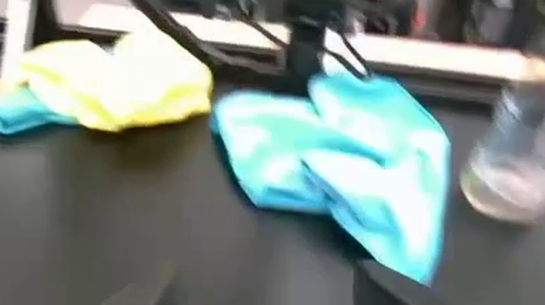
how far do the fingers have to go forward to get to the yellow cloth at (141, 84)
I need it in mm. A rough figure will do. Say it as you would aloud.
four hundred fourteen millimetres

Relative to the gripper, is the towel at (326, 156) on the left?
nope

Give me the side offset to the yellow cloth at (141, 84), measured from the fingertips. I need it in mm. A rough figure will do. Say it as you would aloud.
left: one hundred four millimetres

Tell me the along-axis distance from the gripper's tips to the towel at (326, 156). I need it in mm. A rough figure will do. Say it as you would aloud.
three hundred forty-three millimetres

